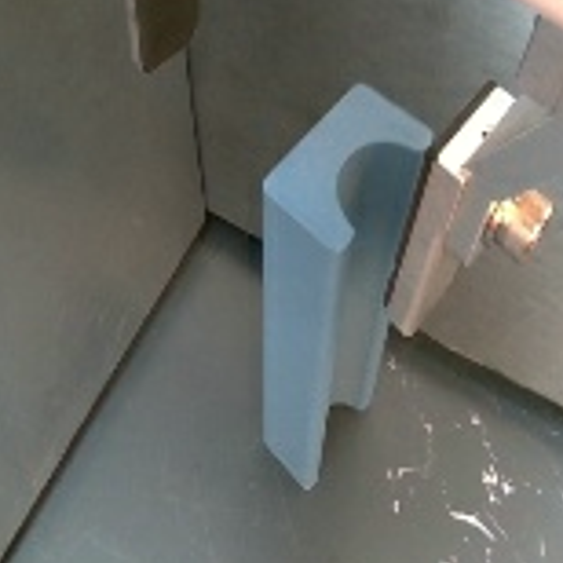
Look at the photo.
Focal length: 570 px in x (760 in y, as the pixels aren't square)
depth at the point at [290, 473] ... 21 centimetres
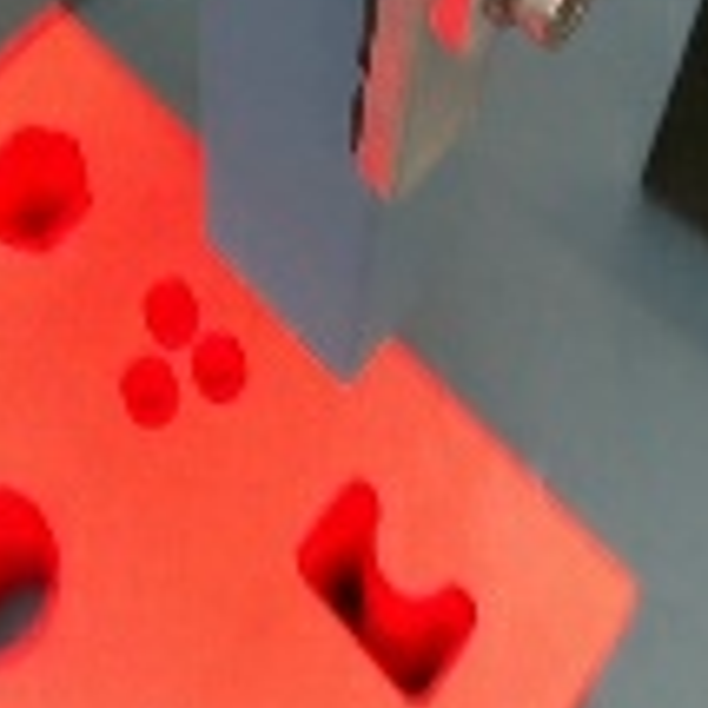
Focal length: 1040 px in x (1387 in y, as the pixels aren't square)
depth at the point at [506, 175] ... 39 centimetres
